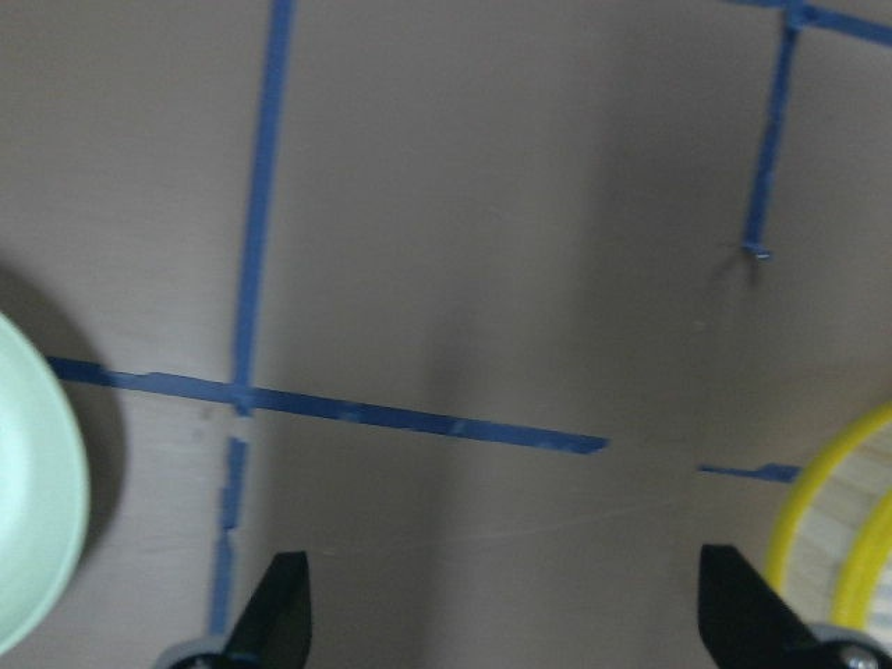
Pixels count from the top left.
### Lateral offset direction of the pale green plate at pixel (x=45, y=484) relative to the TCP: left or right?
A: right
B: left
B

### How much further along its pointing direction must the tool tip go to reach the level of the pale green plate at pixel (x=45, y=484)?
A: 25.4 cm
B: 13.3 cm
B

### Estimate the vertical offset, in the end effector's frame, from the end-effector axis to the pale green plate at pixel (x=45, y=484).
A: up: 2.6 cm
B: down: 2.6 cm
B

